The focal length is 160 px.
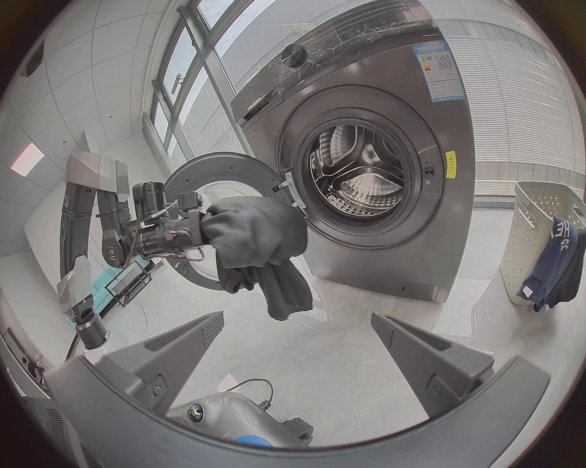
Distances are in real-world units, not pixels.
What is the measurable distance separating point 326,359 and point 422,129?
67.1 centimetres

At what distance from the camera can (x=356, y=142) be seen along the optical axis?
53.3cm

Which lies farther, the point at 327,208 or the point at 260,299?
the point at 260,299

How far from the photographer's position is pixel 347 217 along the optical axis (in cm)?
51.1

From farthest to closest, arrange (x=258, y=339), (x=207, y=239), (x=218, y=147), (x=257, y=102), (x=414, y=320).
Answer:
(x=218, y=147)
(x=258, y=339)
(x=414, y=320)
(x=257, y=102)
(x=207, y=239)

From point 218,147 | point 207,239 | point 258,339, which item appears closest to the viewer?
point 207,239

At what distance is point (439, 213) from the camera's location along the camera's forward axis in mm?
274

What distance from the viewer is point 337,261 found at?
1.937 feet

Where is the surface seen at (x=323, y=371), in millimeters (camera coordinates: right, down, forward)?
(95, 446, 405)

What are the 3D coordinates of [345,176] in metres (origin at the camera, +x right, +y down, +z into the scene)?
(0.233, -0.254, 0.670)

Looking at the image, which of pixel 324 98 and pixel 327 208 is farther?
pixel 327 208

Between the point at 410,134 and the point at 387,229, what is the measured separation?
0.798 ft

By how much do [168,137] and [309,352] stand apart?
3796mm

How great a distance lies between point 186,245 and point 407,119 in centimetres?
44.2

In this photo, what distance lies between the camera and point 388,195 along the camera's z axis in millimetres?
587

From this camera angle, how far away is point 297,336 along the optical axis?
0.550 m

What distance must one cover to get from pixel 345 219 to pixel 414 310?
1.341 feet

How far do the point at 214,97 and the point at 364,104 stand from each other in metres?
1.823

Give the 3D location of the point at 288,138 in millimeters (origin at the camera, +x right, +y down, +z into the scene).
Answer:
(-15, -264, 398)

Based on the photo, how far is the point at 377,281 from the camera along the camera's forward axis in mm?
519

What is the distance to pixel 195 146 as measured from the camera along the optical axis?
198.5cm

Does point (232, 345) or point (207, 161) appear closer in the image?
point (207, 161)

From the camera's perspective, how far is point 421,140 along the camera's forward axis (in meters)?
0.224
